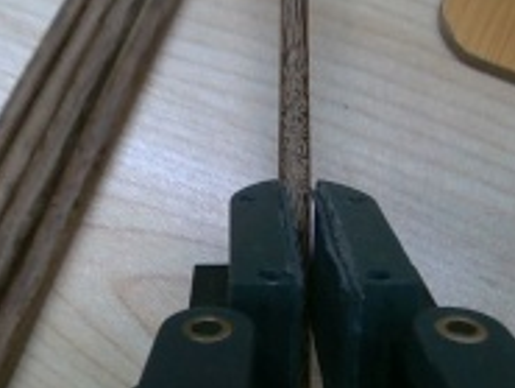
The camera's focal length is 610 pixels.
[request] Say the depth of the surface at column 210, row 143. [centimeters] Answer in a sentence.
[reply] The camera sees the surface at column 210, row 143 at a depth of 13.5 centimeters.
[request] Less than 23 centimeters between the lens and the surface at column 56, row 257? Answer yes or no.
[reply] yes
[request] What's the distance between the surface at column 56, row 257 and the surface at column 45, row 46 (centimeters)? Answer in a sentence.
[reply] The estimated distance from the surface at column 45, row 46 to the surface at column 56, row 257 is 5.0 centimeters.
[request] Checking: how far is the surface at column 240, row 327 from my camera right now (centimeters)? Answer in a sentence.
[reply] Relative to the camera, the surface at column 240, row 327 sits at a depth of 7.1 centimeters.
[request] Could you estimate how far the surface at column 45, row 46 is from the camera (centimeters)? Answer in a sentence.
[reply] Looking through the camera, the surface at column 45, row 46 is about 13.9 centimeters away.
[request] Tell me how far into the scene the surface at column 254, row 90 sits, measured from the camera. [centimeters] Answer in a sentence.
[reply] In camera coordinates, the surface at column 254, row 90 has a depth of 13.8 centimeters.
